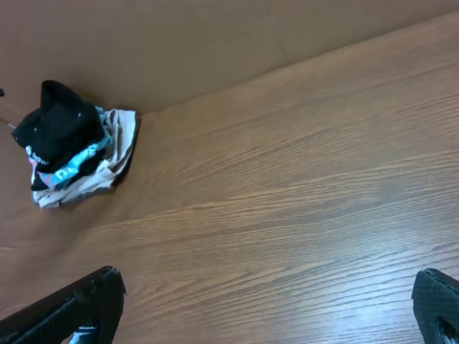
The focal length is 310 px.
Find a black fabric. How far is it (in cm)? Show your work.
Location: (58, 129)
Opposite edges: (22, 146), (85, 101)
Size in the image = √((85 - 22)² + (146 - 101)²) = 77 px
Actual size ≈ 19.1 cm
Distance = focal length × actual size / size in the image = 310 × 19.1 / 77 = 76.9 cm
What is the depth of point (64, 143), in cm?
75.1
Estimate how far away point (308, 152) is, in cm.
64.9
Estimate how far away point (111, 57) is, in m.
0.792
